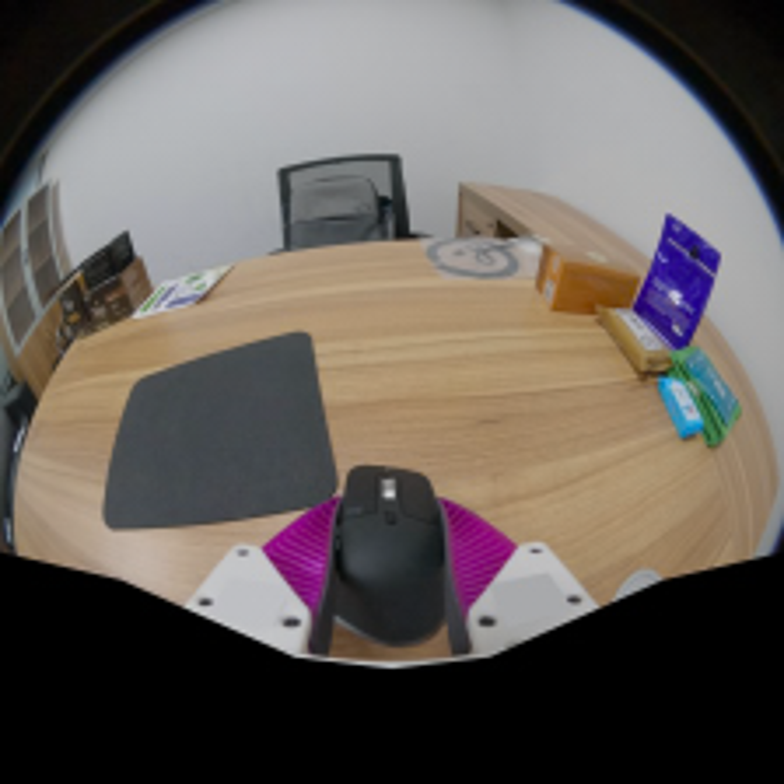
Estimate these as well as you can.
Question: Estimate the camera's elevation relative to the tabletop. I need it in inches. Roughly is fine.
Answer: 8

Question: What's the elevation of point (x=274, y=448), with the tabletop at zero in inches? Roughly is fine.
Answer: 0

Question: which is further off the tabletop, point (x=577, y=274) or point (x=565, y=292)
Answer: point (x=577, y=274)

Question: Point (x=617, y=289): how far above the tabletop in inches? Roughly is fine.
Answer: 2

